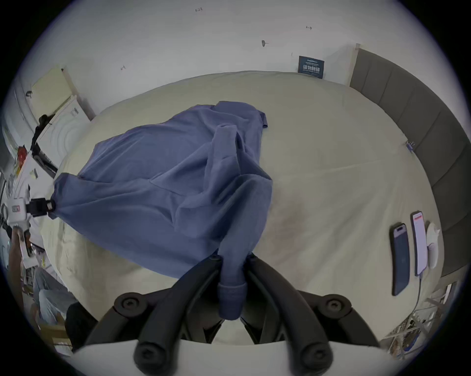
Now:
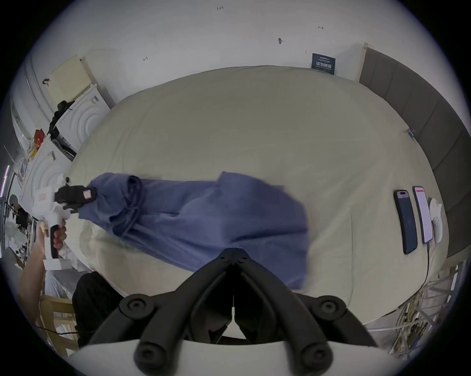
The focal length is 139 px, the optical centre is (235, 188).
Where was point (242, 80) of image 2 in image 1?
[218, 90]
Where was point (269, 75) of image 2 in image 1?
[251, 81]
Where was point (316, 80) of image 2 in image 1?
[304, 87]
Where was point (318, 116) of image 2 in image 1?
[306, 136]
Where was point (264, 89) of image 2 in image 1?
[241, 101]
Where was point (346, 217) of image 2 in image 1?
[328, 279]
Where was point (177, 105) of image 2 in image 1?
[145, 125]
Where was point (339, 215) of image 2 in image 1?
[320, 278]
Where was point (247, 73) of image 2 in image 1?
[226, 81]
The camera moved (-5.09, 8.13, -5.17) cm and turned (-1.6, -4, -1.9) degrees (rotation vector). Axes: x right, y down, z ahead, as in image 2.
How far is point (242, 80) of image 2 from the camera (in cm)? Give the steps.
Match in image 1: (218, 90)
Lens distortion: too large to triangulate
Depth by eye ≈ 49.4 cm
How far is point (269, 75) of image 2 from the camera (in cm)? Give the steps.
Match in image 1: (251, 81)
Lens distortion: too large to triangulate
Depth by eye ≈ 51.9 cm
